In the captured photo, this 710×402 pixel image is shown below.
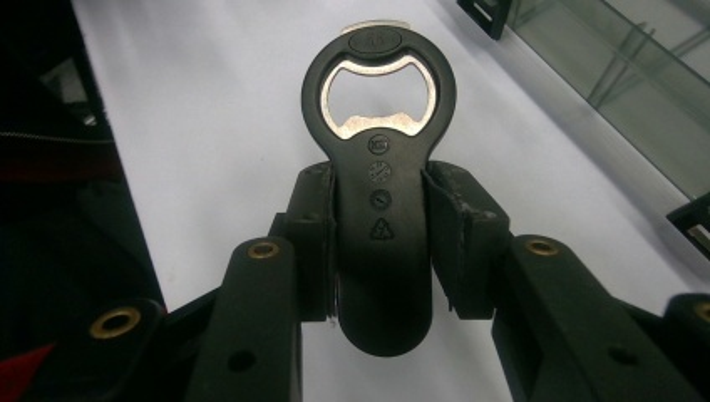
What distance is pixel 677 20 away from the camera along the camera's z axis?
0.139 m

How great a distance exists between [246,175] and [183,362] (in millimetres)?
115

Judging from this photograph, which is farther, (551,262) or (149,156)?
(149,156)

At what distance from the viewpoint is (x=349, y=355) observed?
0.438ft

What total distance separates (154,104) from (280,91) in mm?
76

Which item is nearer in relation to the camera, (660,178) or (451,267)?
(451,267)

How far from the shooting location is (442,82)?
0.312 feet

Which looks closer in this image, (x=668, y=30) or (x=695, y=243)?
(x=695, y=243)

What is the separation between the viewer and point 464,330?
0.126 m

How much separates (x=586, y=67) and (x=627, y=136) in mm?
29

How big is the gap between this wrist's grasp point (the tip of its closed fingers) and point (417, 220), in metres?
0.023

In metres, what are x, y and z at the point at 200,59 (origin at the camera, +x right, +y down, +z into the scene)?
(-0.084, -0.079, 0.199)

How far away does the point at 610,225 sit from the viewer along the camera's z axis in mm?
125

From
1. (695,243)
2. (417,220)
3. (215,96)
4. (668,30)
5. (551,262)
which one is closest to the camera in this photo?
(551,262)

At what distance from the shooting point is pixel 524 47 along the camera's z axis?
0.152m

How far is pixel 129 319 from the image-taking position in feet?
0.197

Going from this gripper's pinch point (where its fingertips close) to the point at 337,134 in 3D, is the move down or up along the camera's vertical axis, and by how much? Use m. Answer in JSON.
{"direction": "up", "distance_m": 0.026}

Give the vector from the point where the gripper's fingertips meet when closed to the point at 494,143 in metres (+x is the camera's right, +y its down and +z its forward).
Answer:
(0.047, -0.032, 0.032)

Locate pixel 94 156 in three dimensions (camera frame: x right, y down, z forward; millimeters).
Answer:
(-226, -40, 315)

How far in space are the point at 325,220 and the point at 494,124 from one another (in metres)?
0.098

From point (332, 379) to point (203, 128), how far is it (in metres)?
0.134

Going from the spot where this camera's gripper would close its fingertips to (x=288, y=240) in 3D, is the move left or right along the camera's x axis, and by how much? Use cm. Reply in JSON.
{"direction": "left", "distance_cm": 2.3}

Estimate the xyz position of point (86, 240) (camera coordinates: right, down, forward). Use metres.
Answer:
(-0.183, 0.026, 0.247)

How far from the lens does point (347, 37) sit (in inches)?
3.81

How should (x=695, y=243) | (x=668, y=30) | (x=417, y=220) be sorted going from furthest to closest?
1. (x=668, y=30)
2. (x=695, y=243)
3. (x=417, y=220)

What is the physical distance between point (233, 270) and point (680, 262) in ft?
0.454

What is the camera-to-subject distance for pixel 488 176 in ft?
0.461
